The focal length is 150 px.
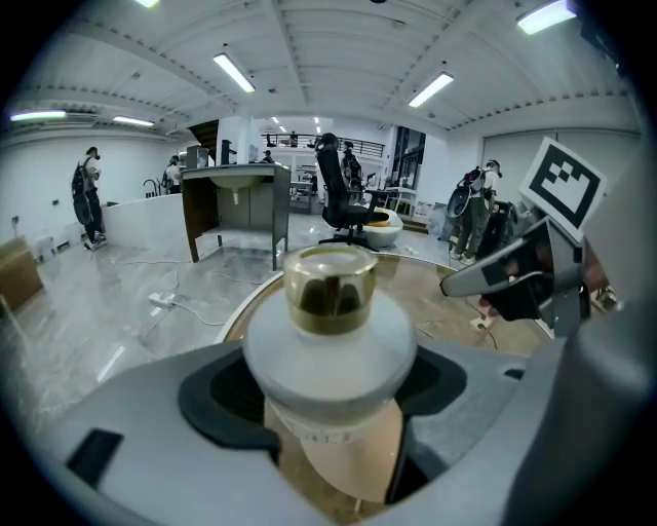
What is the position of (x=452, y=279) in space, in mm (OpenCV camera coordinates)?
(133, 23, 138)

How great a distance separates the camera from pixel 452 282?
139 millimetres

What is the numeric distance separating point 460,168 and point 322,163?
152.19 inches

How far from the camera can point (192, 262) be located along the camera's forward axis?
1.099 m

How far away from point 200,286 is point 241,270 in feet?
1.046

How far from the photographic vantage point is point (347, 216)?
1.336 m

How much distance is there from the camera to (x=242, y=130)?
114.18 inches

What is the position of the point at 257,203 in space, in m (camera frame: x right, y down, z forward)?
(-0.662, -0.513, 1.339)

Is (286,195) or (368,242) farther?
(368,242)

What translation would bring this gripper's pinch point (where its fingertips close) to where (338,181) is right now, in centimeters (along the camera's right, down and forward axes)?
(8.0, -69.6, 109.9)

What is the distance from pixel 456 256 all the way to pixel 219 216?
3.214m

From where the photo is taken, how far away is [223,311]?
71.0 cm

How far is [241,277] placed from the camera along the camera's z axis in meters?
1.012

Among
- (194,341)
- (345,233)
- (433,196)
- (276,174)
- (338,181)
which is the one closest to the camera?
(194,341)

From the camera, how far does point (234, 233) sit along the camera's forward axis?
1234 millimetres

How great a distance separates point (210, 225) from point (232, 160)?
3.542 meters

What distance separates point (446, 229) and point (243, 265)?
3828 mm

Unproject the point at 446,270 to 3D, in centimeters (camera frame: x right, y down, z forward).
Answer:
(34.4, 3.6, 38.6)

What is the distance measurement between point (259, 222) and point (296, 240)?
0.542 m

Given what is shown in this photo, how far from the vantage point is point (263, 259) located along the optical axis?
1308 mm

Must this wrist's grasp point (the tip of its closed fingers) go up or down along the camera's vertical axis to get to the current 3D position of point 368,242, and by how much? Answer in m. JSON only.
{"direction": "up", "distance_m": 0.250}

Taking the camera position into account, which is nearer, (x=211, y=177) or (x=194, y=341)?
(x=194, y=341)

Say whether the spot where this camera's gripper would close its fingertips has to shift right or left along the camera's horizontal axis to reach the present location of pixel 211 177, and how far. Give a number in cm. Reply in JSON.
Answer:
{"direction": "left", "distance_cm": 84.7}

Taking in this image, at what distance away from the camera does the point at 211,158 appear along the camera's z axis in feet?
12.777

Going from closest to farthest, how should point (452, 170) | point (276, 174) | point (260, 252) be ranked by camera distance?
point (276, 174) < point (260, 252) < point (452, 170)

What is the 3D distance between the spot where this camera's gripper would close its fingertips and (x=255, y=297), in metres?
0.139

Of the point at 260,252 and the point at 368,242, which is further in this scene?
the point at 368,242
